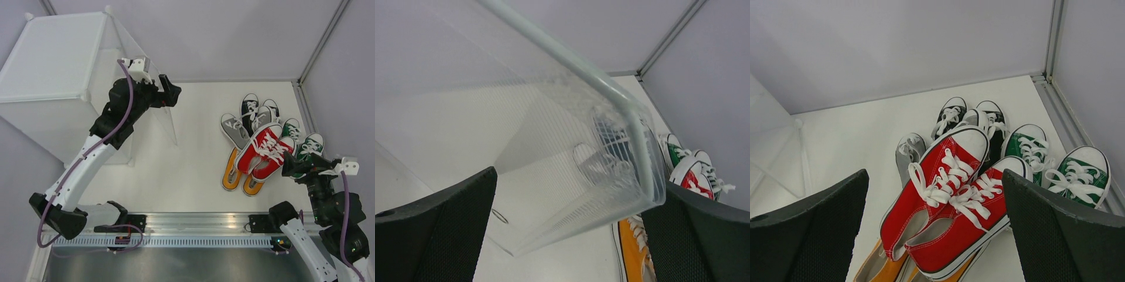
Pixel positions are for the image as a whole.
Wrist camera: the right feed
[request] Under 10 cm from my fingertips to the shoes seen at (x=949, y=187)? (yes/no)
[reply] No
